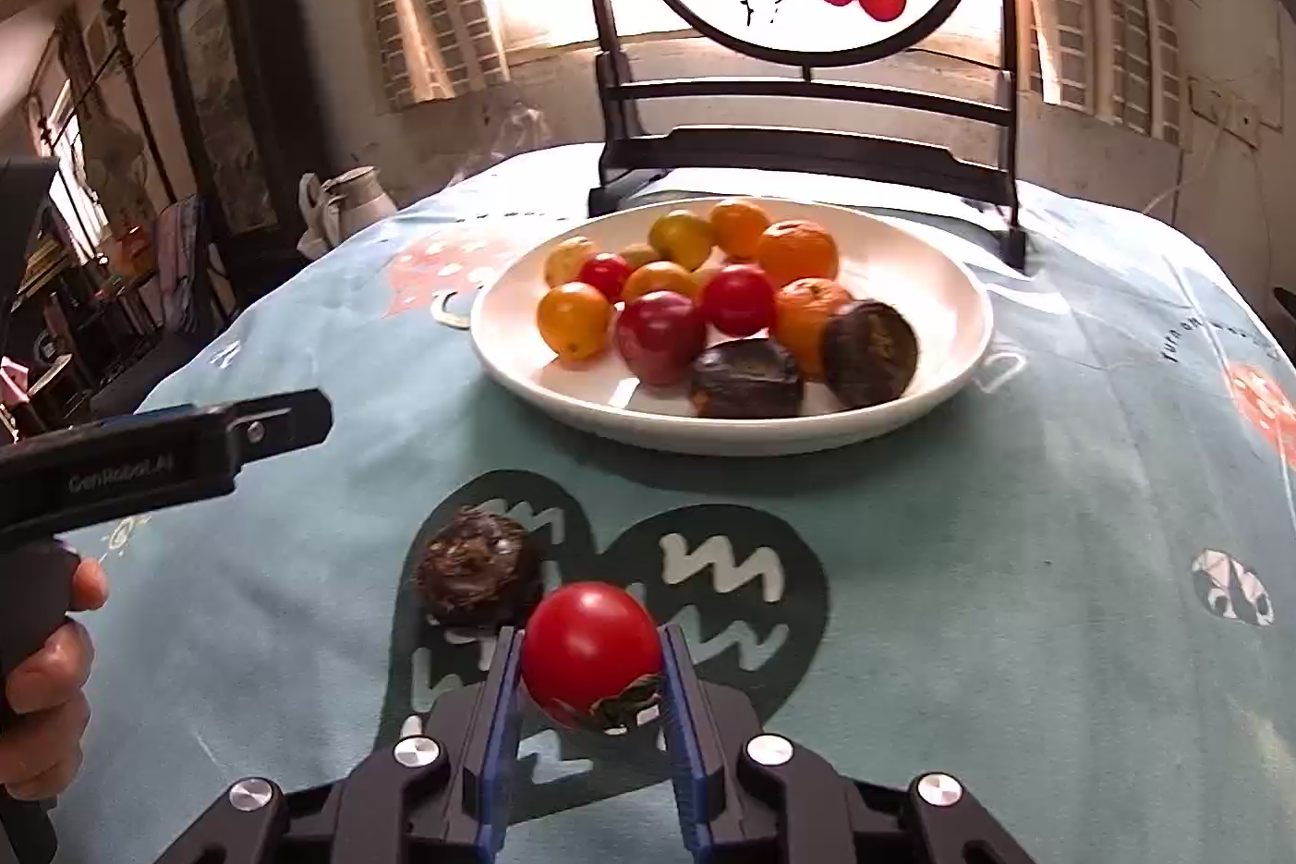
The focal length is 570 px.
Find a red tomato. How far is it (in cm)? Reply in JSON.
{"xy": [591, 653], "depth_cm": 10.5}
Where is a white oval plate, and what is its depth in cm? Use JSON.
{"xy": [954, 305], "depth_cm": 22.6}
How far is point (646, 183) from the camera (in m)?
0.50
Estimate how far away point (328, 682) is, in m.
0.17
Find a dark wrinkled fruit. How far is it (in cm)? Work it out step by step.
Pixel: (478, 565)
Edge pixels: (417, 569), (541, 569)
Span in pixels = 541 - 417 = 124 px
Actual span: about 4.0 cm
Distance = focal length * actual span / span in pixels = 570 * 4.0 / 124 = 18.4 cm
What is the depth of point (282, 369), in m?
0.33
